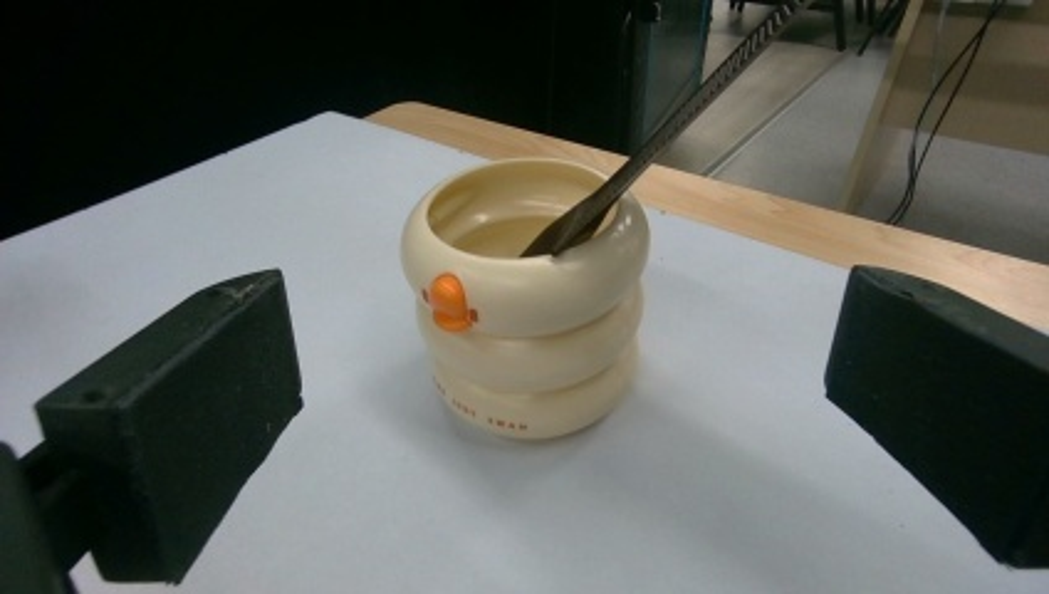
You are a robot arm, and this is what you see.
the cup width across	0.09 m
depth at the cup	0.19 m
